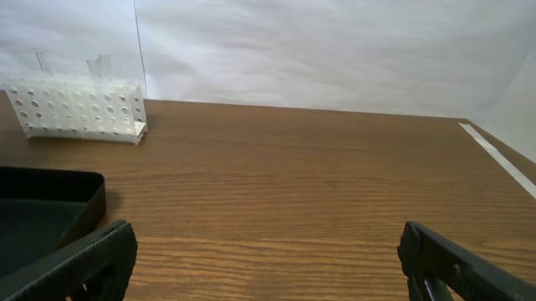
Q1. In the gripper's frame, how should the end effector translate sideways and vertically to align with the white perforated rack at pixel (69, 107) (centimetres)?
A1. Move 30.8 centimetres to the left and 6.2 centimetres down.

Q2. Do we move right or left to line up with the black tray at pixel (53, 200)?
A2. That's left.

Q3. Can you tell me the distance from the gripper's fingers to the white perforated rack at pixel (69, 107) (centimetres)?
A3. The gap is 44.9 centimetres.

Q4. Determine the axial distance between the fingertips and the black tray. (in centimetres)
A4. 19.0 centimetres from the fingertips.

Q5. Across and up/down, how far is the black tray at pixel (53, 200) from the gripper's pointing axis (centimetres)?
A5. The alignment correction needed for the black tray at pixel (53, 200) in gripper coordinates is 26.7 centimetres to the left and 13.7 centimetres down.

